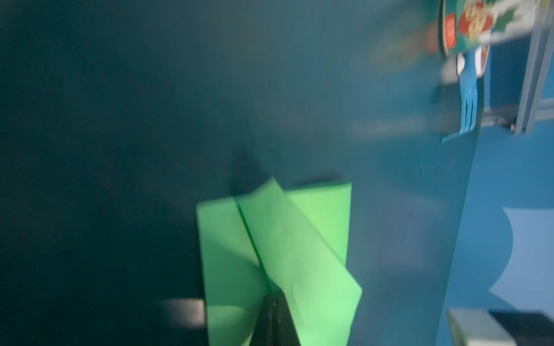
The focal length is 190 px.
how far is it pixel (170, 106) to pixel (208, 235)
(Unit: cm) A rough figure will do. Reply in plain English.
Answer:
Close to 4 cm.
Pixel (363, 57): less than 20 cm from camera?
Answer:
yes
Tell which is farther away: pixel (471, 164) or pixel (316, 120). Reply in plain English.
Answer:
The more distant is pixel (471, 164).
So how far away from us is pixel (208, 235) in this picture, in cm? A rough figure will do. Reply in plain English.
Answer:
Its depth is about 7 cm.
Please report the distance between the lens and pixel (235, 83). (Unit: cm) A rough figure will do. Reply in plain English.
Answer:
Around 7 cm.
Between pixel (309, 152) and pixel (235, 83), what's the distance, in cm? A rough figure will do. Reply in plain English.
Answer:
Roughly 5 cm.
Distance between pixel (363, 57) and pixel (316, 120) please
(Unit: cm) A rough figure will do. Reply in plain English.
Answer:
approx 6 cm
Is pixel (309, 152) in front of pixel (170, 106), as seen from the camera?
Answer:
no
